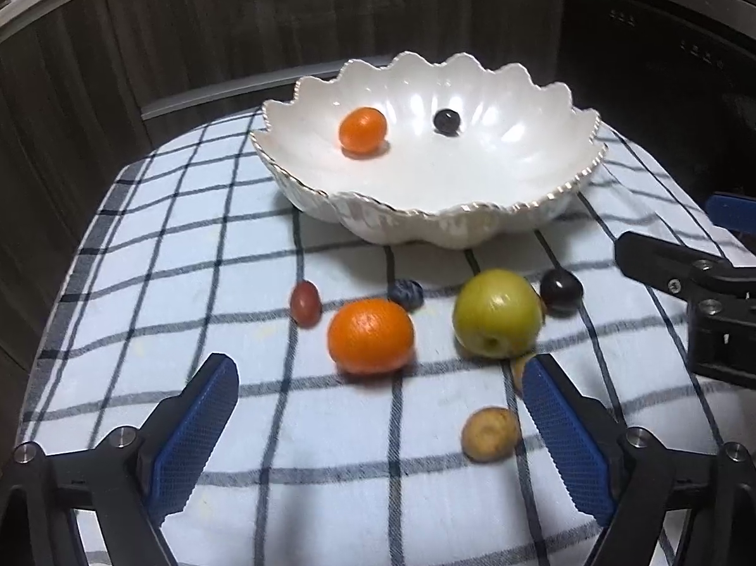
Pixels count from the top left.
lens-to-loose orange distance (cm): 18.0
the loose orange - width (cm): 4.4
the white bowl z distance from camera (cm): 20.6
Euclidean distance the white bowl at pixel x=447, y=226 to the loose orange at pixel x=370, y=337 (cm): 7.3
